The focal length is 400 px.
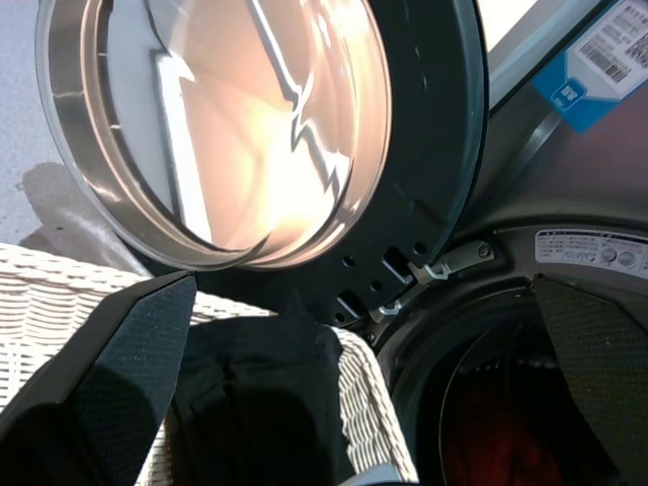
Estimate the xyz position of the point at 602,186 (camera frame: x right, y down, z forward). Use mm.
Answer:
(178, -38, 248)

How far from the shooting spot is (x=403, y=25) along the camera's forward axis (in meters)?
0.240

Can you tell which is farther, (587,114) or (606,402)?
(587,114)

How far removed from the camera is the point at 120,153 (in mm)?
374

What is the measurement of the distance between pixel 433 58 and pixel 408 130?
0.151 feet

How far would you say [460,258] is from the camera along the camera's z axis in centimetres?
33.1

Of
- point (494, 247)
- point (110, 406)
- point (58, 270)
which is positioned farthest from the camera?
point (494, 247)

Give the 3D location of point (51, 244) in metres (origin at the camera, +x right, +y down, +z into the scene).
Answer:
(-0.426, -0.004, 0.615)

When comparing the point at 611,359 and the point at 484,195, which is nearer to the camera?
the point at 611,359

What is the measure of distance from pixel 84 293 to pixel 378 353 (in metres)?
0.263

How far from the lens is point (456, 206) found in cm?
27.9

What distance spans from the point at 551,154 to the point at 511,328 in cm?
13.0

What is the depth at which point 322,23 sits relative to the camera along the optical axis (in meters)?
0.249

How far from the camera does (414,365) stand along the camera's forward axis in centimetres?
35.6

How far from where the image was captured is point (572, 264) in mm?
263

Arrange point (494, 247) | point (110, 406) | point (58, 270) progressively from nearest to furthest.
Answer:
point (110, 406) → point (58, 270) → point (494, 247)

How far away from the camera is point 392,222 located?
0.300m

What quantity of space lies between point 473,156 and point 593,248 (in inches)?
3.84

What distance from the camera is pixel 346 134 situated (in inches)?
11.01

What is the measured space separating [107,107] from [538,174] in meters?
0.363

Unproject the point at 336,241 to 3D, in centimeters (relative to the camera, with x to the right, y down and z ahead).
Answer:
(1.2, -0.4, 32.7)

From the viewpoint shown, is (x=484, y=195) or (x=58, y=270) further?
(x=484, y=195)

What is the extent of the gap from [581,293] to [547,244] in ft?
0.694
